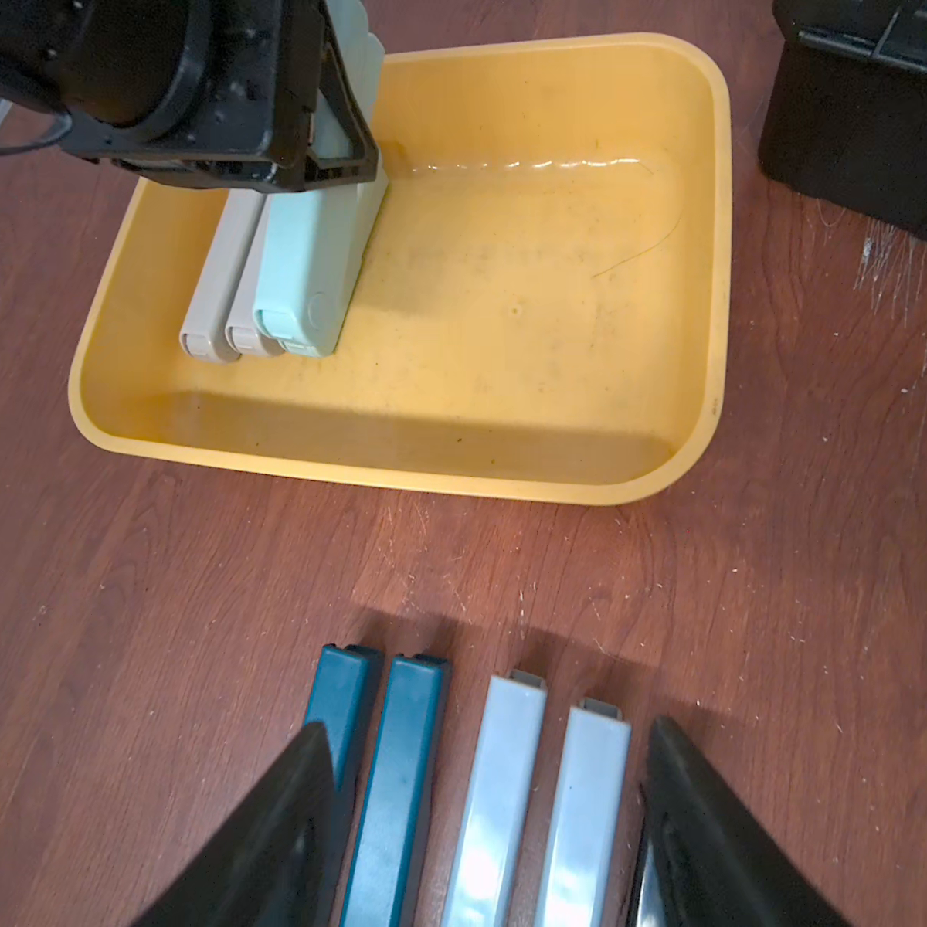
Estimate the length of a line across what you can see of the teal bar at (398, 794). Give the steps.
Physical span ≈ 2.9 cm
Edges: (367, 788), (429, 800)
Span in the image = √((429 - 367)² + (800 - 788)²) = 63 px
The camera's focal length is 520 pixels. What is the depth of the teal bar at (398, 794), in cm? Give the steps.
Distance = focal length × physical span / span in the image = 520 × 2.9 / 63 = 23.9 cm
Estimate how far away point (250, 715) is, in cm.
29.2
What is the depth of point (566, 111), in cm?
32.2
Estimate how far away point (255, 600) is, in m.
0.309
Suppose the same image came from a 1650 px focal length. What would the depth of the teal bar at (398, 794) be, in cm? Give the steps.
Distance = focal length × physical span / span in the image = 1650 × 2.9 / 63 = 76.0 cm
